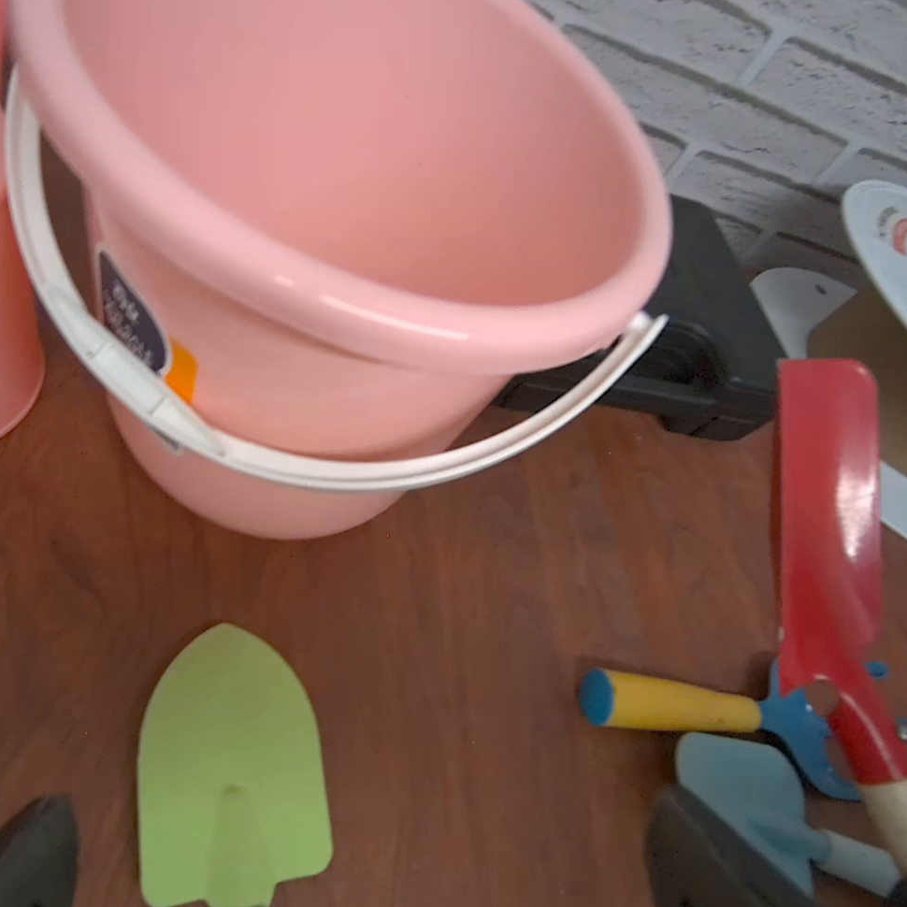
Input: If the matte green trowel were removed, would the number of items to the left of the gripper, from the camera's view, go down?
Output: yes
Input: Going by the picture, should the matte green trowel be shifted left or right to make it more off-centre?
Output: left
